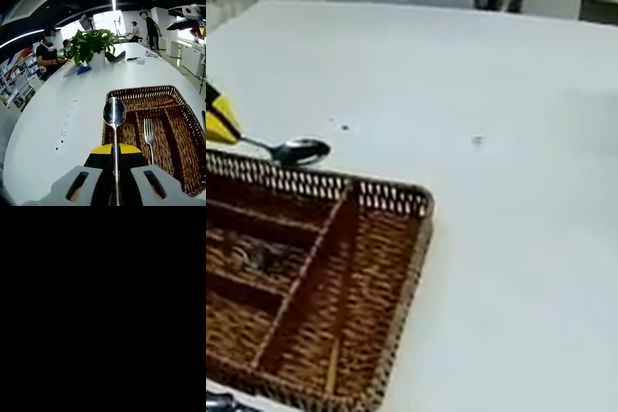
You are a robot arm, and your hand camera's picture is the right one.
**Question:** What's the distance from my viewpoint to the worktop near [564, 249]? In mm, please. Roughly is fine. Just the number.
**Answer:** 497

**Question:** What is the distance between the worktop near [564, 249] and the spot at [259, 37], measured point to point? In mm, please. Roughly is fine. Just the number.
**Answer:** 818

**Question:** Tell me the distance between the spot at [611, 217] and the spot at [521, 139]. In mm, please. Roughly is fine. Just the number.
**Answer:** 190

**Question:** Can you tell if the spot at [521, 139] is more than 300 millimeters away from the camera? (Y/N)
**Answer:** Y.

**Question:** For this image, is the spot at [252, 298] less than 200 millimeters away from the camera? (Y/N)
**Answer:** N.

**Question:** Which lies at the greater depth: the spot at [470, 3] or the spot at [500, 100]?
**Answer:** spot at [470, 3]

